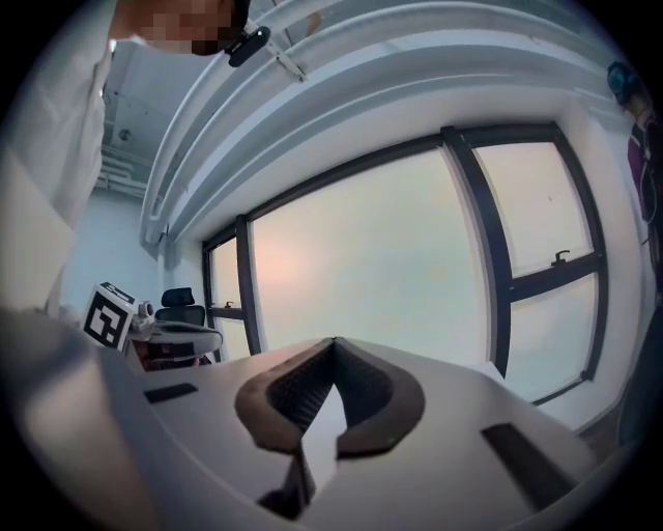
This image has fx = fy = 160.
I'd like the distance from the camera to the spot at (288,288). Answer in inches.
47.0 inches
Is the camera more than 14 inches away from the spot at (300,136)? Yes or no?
Yes
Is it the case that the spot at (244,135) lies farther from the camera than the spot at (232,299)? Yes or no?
No
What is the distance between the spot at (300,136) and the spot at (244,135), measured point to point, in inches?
17.3 inches
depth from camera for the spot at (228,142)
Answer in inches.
32.9 inches
